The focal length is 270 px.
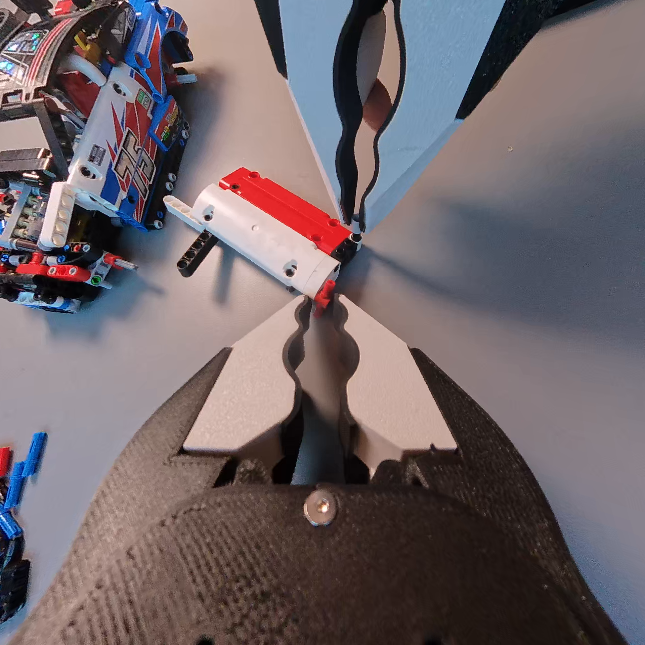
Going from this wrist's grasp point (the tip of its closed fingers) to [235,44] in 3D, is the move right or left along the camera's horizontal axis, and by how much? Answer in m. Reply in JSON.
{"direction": "left", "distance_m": 0.075}

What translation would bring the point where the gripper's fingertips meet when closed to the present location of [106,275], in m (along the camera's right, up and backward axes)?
(-0.154, 0.019, -0.041)

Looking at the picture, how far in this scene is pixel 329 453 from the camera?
136 mm

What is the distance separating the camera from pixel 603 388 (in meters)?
0.121

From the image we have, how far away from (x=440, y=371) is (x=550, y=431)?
80mm

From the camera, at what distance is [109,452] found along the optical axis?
158 mm

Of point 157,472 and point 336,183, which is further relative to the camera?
point 336,183

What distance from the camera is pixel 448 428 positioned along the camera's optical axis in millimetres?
69

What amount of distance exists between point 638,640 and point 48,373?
32.0cm

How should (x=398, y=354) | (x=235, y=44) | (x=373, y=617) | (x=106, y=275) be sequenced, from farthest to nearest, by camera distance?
(x=235, y=44) > (x=106, y=275) > (x=398, y=354) > (x=373, y=617)

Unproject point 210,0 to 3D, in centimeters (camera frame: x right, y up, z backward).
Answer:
(-10.7, 30.5, -25.7)

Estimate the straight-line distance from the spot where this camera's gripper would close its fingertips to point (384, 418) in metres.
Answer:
0.092

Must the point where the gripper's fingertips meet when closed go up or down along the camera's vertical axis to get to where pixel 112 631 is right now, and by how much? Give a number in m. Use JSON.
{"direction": "down", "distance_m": 0.057}

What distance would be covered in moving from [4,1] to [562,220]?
26.15 inches

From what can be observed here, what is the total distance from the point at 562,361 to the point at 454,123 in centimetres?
11.6

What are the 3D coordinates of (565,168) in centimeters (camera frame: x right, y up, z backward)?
(13.5, 8.6, -15.1)

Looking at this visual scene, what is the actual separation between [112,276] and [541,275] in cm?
26.7

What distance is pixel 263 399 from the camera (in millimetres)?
76

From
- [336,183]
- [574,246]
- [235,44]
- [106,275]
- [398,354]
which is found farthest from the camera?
[235,44]

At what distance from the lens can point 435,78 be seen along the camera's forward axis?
7.8 centimetres

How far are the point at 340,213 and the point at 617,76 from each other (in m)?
0.188

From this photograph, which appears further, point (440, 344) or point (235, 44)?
point (235, 44)

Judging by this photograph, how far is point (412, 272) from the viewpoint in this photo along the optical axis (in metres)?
0.152

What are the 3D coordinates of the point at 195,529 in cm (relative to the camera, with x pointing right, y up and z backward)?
(-2.2, -3.6, -4.7)

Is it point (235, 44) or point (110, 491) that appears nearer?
point (110, 491)

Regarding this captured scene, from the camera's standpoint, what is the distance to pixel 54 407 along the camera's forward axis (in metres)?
0.173

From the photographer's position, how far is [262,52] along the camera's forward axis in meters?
0.224
